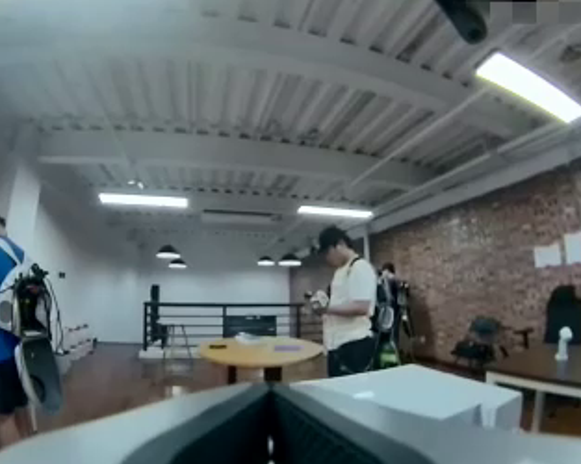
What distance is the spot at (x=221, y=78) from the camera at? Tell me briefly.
Looks like 213 cm.
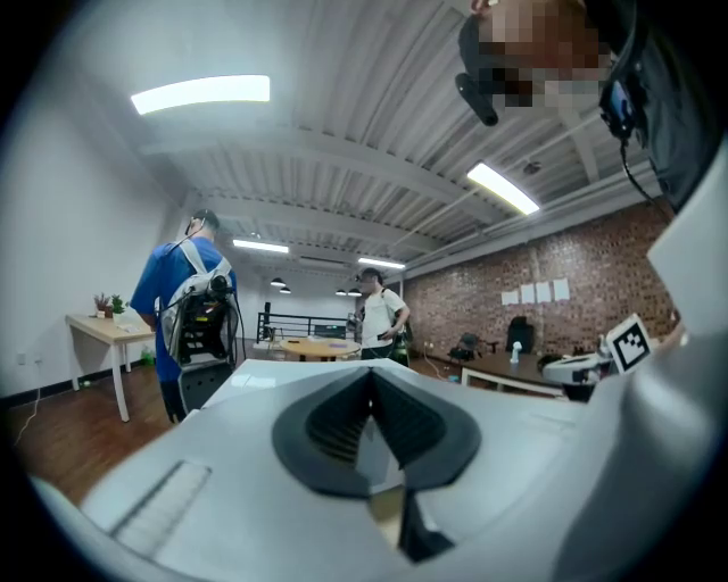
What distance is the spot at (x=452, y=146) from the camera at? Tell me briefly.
Looks like 142 cm.
